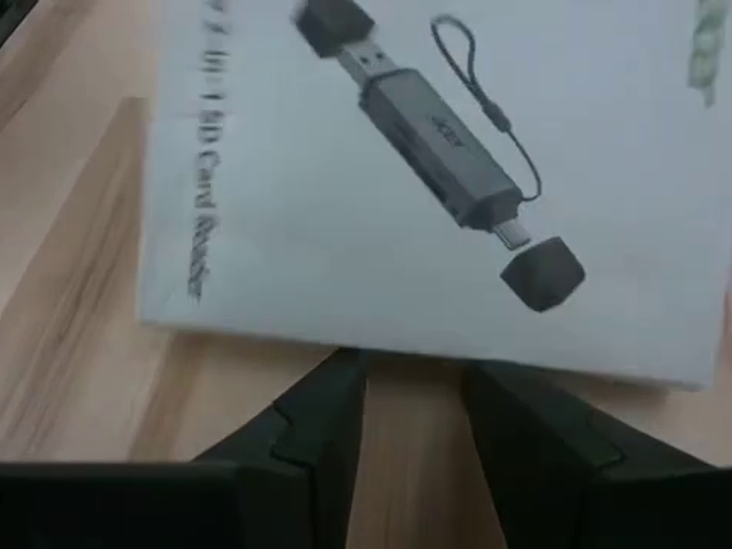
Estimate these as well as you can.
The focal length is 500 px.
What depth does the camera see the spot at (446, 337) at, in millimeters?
Around 90 mm.
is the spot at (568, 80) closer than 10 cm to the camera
Yep.
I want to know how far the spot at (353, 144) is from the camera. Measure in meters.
Around 0.088 m.
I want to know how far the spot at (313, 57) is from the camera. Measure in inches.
Around 3.4 in.
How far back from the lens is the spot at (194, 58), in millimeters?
Around 88 mm.
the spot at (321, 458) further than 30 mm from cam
Yep.
